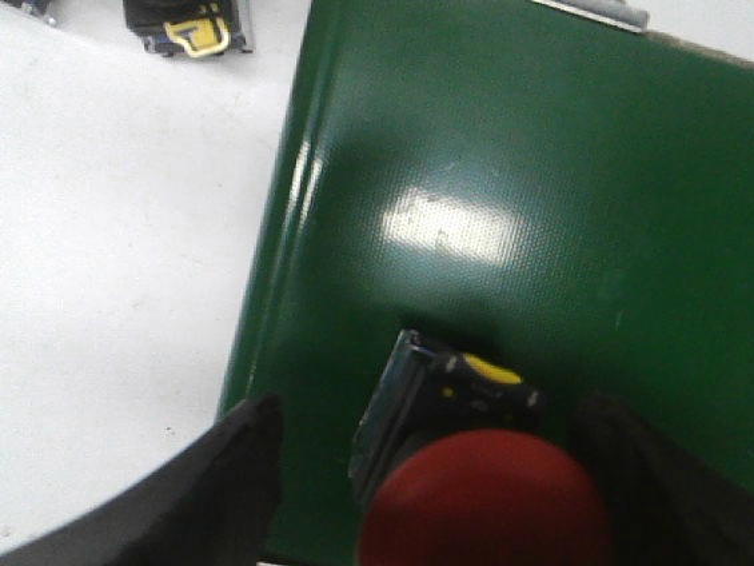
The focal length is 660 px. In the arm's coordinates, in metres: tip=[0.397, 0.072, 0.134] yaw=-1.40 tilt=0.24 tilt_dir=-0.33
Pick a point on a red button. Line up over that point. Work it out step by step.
Red button: pixel (485, 543)
Spot straight below the gripper: (425, 480)
Offset right in the image ≈ 0.005 m
Offset up in the image ≈ 0.000 m
Image right, in the arm's axes = (cos(yaw), sin(yaw)) = (cos(-1.40), sin(-1.40)) = (0.170, -0.985)
Image up, in the arm's axes = (-sin(yaw), cos(yaw)) = (0.985, 0.170)
Move = offset right × image right + offset up × image up = 0.005 × (0.170, -0.985) + 0.000 × (0.985, 0.170) = (0.001, -0.005) m
Target = tip + move = (0.397, 0.072) + (0.001, -0.005) = (0.398, 0.067) m
Length of the move = √(0.001² + (-0.005)²) = 0.005 m
Already lined up (within 0.02 m)? 0.005 < 0.02, so yes
